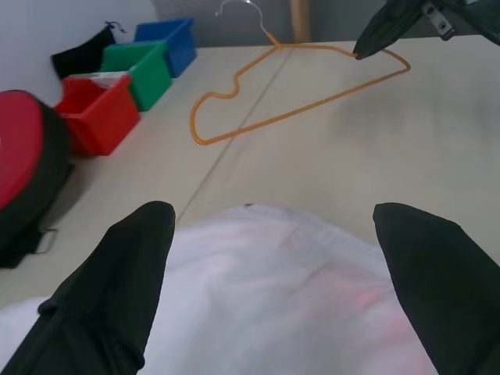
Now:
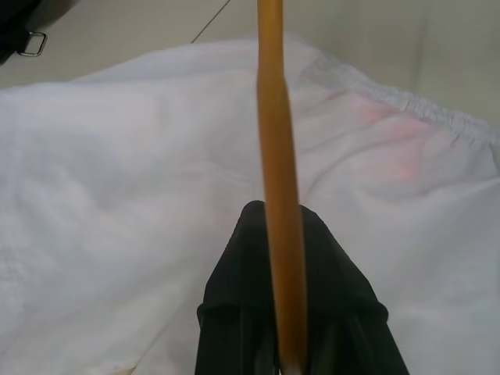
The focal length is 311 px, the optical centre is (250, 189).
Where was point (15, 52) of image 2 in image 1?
[27, 255]
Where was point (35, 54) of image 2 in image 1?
[44, 252]
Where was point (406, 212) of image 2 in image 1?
out of view
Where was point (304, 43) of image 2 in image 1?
[278, 215]
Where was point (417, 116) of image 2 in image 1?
hidden
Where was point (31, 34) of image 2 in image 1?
[43, 233]
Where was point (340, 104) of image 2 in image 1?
[320, 286]
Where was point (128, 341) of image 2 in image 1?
out of view
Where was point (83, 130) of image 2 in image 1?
hidden
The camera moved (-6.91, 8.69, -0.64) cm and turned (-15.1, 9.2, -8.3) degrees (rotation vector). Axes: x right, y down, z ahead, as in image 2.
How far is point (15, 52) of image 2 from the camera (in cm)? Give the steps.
In image 1: (27, 255)
Lens distortion: small
With the camera's turn undone = (27, 255) rotated by (15.1, -9.2, 8.3) degrees = (-59, 134)
Parallax in y = 134 − 52 = 82 px
Pixels from centre = 134 − 189 = -55 px
Depth = (focal length × move down − pixels from centre × move ahead) / parallax = (311 × 8.69 − (-55) × (-0.64)) / 82 = (2702.59 − 35.2) / 82 = 2667.39 / 82 = 32.5 cm
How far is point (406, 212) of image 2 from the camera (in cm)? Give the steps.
In image 1: out of view, so can't triangulate
Estimated depth ≈ 22.7 cm
